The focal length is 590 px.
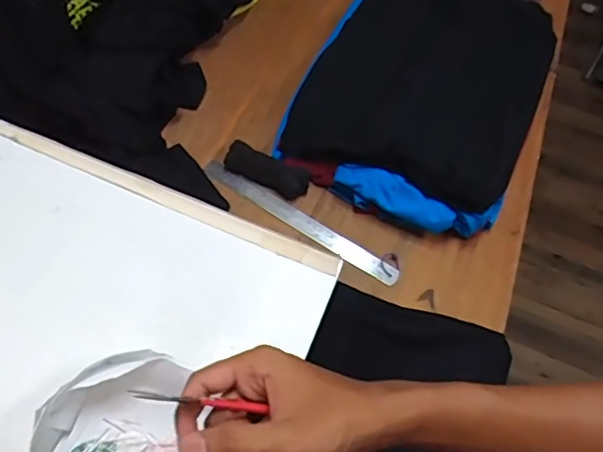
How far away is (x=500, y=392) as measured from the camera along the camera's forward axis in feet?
1.310

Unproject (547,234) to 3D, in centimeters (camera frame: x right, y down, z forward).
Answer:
(76.3, 2.6, 183.3)

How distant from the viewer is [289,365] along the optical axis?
0.381m

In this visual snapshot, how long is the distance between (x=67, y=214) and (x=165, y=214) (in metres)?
0.103

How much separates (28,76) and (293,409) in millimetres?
665

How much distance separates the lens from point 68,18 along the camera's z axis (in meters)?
0.880

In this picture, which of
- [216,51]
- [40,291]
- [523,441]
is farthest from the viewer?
[216,51]

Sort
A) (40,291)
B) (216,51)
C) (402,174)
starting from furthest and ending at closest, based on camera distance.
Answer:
(216,51) > (402,174) > (40,291)

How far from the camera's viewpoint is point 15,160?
0.650m

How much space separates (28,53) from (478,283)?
71.6 centimetres

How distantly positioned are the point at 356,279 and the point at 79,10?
582mm

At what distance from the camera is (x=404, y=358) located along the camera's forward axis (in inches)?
27.86

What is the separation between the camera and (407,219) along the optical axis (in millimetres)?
843

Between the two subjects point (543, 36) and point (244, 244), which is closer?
point (244, 244)

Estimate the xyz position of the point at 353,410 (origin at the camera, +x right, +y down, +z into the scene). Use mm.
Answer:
(32, 115, 370)

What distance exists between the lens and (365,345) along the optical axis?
698mm

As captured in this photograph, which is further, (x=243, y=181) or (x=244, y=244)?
(x=243, y=181)

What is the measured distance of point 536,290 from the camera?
1.739m

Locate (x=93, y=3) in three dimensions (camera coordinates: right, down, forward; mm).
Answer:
(-322, -344, 904)

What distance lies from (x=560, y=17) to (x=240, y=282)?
2.729 ft

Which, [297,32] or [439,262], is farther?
[297,32]

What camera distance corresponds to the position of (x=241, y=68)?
100.7 cm

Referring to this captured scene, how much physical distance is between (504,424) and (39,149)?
553 millimetres
